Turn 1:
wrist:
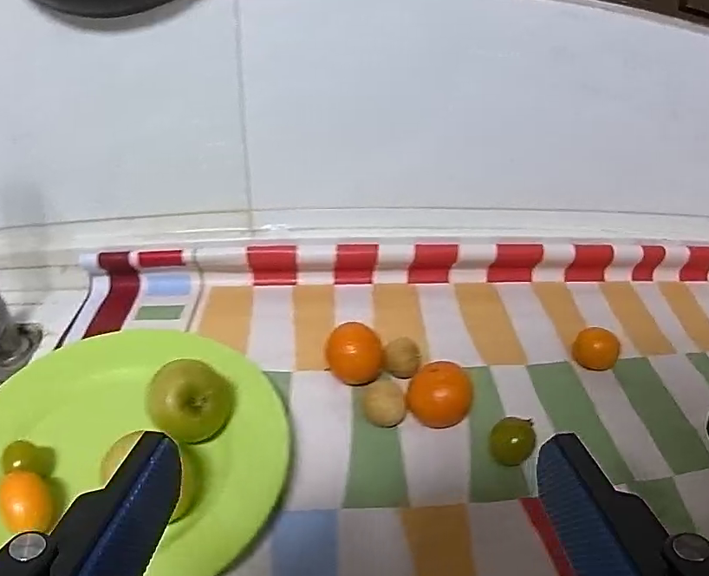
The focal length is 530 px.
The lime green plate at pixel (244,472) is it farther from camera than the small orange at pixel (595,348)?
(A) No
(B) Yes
A
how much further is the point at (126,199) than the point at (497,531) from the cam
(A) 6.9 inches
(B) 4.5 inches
A
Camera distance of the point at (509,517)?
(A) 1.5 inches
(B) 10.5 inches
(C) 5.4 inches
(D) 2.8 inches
B
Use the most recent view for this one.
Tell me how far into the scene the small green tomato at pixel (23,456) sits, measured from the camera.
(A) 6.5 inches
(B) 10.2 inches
B
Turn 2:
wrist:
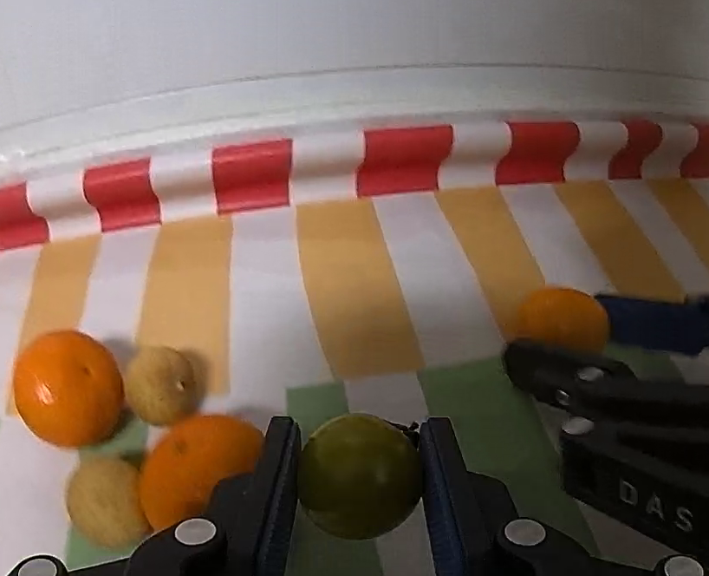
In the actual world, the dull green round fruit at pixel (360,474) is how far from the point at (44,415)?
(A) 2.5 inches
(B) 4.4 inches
B
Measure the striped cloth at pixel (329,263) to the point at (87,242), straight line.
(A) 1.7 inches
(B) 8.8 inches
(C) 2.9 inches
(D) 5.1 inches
D
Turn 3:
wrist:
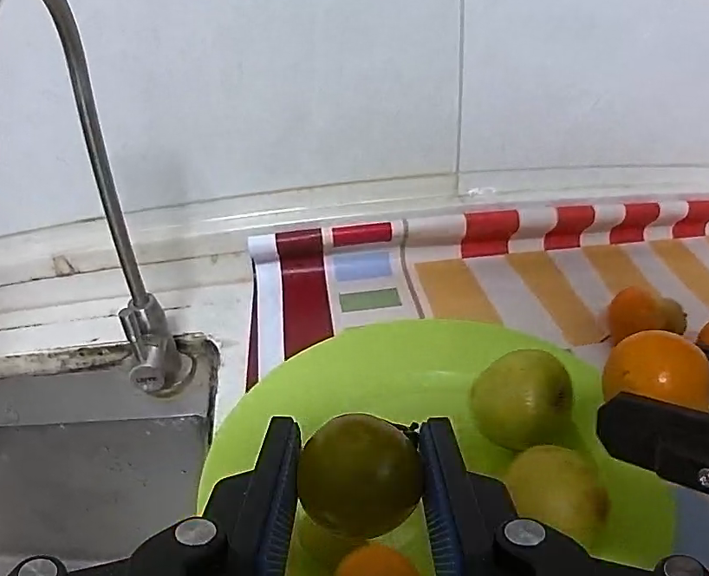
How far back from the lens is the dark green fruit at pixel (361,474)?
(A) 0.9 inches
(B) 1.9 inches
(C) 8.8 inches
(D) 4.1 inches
D
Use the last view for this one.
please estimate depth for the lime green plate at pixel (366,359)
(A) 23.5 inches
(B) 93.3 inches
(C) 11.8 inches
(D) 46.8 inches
C
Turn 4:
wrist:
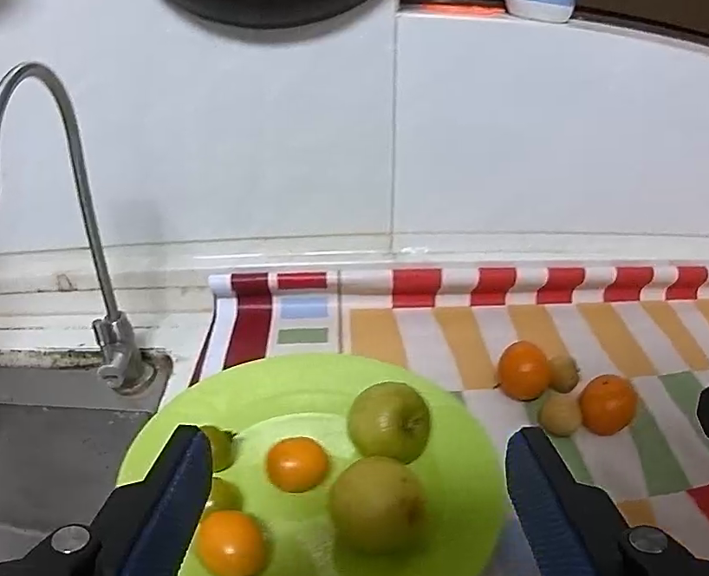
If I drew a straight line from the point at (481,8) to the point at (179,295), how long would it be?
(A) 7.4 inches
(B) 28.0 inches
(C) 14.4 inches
C
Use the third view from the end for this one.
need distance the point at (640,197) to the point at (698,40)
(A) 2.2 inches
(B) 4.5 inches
B
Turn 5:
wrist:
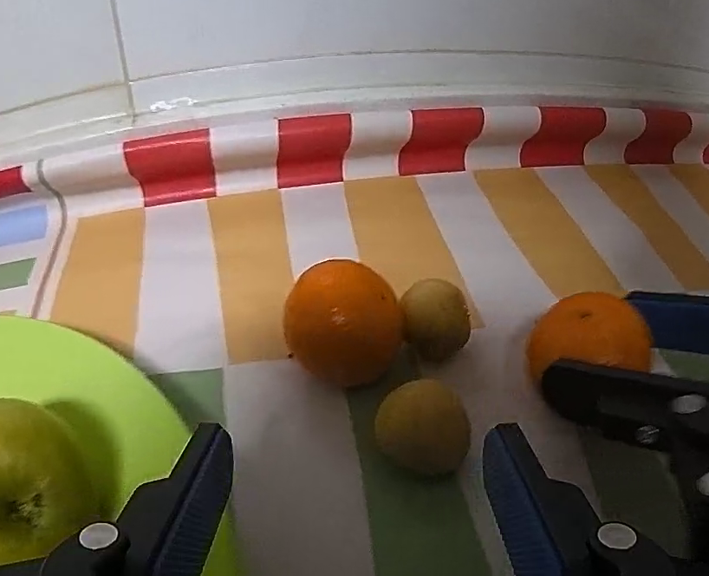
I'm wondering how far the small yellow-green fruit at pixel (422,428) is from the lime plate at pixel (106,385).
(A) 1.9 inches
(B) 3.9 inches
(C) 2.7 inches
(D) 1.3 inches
B
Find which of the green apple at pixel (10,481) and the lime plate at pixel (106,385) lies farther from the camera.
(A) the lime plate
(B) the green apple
A
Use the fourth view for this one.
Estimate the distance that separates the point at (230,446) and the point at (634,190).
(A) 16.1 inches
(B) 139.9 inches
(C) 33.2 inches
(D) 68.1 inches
A
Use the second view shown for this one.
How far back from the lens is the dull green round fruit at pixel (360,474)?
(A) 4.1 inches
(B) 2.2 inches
A
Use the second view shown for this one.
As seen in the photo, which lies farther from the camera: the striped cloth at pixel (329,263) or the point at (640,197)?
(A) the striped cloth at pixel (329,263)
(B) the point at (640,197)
B
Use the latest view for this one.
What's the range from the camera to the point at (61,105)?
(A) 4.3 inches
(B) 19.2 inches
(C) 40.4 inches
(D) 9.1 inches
D
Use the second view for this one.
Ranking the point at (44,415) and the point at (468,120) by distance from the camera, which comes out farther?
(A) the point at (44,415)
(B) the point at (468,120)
B
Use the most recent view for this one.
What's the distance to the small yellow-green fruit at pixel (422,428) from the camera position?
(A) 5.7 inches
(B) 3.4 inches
A
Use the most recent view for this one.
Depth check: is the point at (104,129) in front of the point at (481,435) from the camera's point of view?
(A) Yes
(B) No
B
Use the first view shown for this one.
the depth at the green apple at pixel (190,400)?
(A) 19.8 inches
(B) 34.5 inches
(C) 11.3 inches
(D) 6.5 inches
C
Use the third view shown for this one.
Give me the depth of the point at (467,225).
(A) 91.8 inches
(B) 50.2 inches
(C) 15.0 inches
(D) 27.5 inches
C
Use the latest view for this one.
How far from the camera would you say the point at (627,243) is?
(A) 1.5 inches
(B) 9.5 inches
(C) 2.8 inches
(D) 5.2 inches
B
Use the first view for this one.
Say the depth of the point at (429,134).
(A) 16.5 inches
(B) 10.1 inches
A
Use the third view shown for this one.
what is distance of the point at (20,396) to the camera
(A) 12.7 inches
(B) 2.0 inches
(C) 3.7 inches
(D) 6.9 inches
A
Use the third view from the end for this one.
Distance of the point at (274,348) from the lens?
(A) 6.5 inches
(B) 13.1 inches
B
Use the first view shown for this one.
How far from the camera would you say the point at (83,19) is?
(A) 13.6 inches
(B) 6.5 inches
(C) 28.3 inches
A
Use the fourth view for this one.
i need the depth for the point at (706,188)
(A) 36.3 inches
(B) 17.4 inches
B
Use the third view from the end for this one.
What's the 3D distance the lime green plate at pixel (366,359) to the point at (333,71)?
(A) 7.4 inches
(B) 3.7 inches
A
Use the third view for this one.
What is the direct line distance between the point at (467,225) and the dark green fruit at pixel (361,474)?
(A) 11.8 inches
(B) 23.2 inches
A
